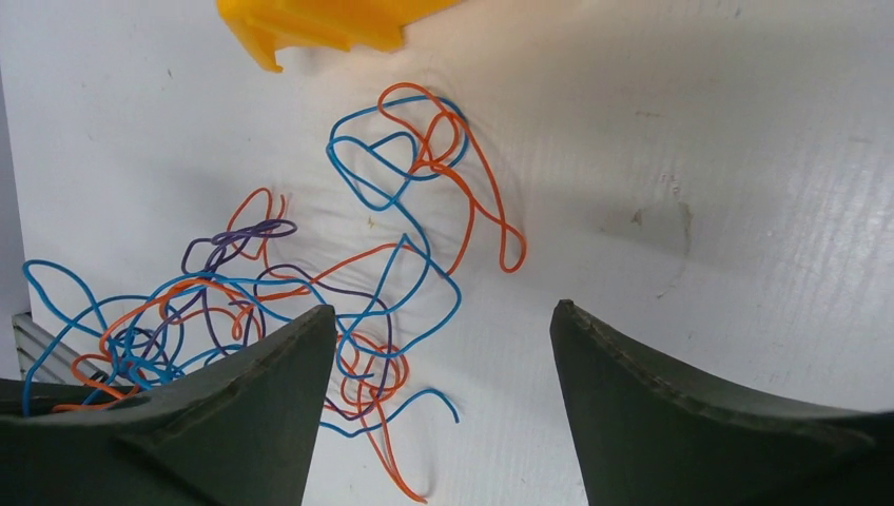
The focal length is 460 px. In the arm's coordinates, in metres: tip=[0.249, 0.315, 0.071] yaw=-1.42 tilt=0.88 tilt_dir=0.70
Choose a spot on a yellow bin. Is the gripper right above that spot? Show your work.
Yellow bin: at (274, 25)
Spot straight below the gripper: (512, 281)
Error right in the picture ≈ -0.063 m
Error up in the picture ≈ 0.097 m
Picture right, in the arm's axes = (cos(yaw), sin(yaw)) = (cos(-1.42), sin(-1.42)) = (0.150, -0.989)
Picture up, in the arm's axes = (-sin(yaw), cos(yaw)) = (0.989, 0.150)
Move = error right × picture right + error up × picture up = -0.063 × (0.150, -0.989) + 0.097 × (0.989, 0.150) = (0.086, 0.077) m
Target = tip + move = (0.249, 0.315) + (0.086, 0.077) = (0.335, 0.392) m
Length of the move = √(0.086² + 0.077²) = 0.115 m
Lined up (within 0.02 m)? 0.115 ≥ 0.02, so no
